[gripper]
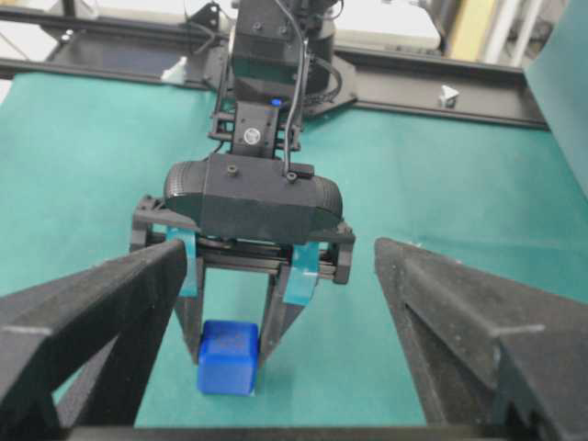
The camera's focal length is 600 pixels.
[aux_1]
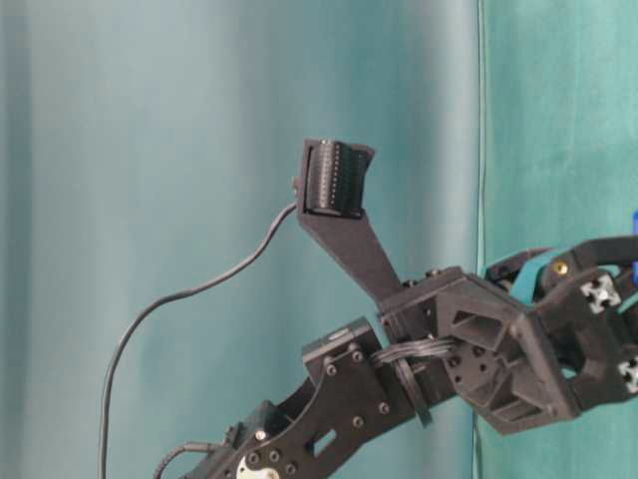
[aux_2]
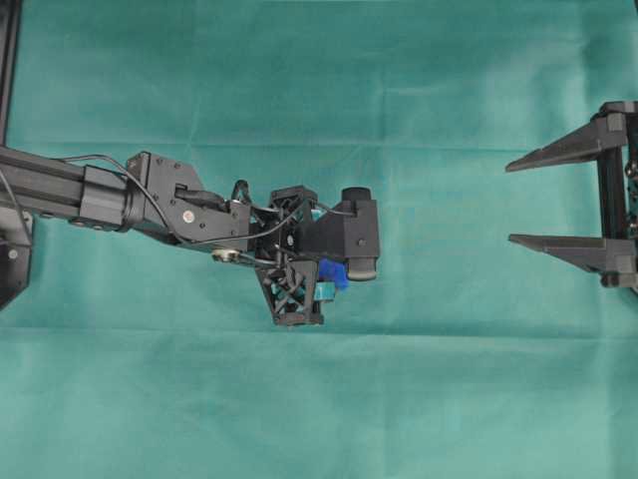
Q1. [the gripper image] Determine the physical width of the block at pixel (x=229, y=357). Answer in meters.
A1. Around 0.041 m

